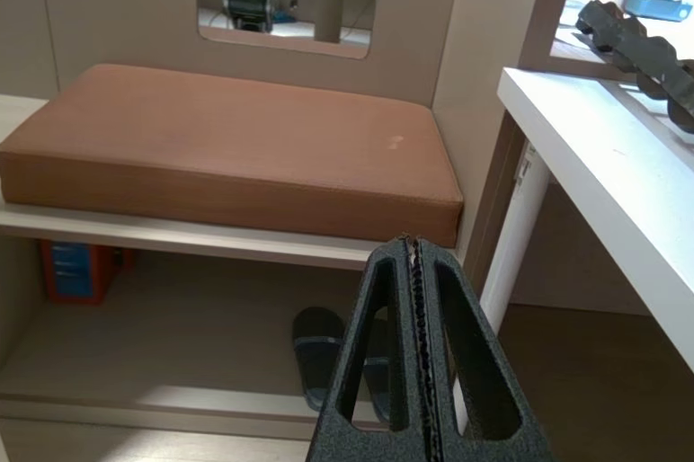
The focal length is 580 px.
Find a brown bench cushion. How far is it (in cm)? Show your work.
Location: (154, 143)
Opposite edges: (16, 129), (452, 174)
Size in the image = √((452 − 16)² + (174 − 129)²) = 438 px
Physical size ≈ 64.7 cm
Distance from the camera = focal length × physical size / size in the image = 580 × 64.7 / 438 = 85.7 cm
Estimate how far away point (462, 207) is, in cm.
85.2
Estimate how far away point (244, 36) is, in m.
1.11
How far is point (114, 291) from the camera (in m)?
1.22
